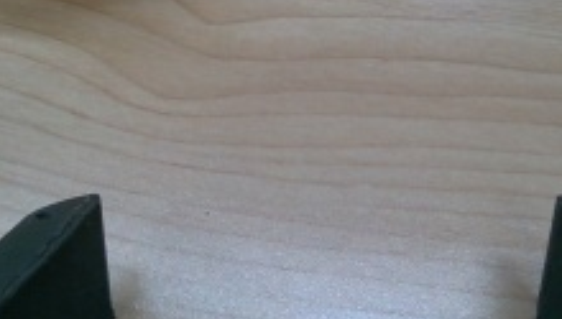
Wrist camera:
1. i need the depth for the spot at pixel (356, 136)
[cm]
About 12.3 cm
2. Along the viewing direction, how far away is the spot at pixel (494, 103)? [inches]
About 5.1 in
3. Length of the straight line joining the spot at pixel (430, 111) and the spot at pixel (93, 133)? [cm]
About 7.5 cm
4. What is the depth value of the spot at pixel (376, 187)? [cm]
About 11.7 cm
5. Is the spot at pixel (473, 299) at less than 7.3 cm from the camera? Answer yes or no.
No
